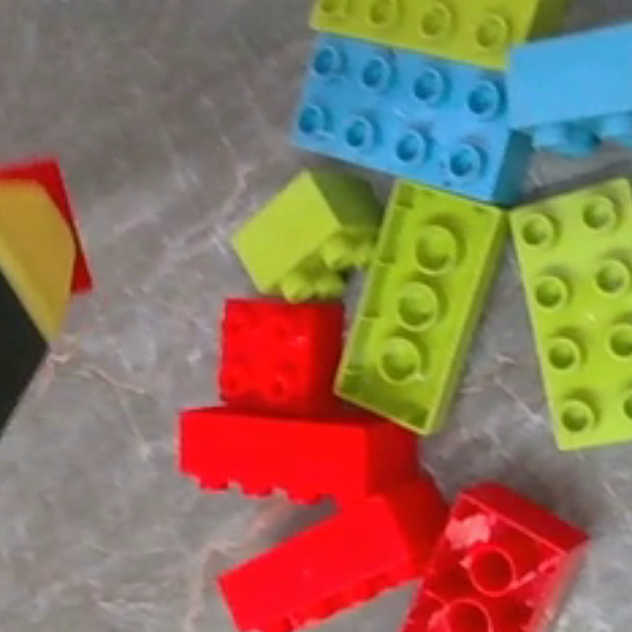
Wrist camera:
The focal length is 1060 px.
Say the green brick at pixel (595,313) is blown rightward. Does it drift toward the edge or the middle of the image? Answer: the edge
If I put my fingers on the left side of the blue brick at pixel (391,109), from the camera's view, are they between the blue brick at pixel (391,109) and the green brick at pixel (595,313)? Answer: no
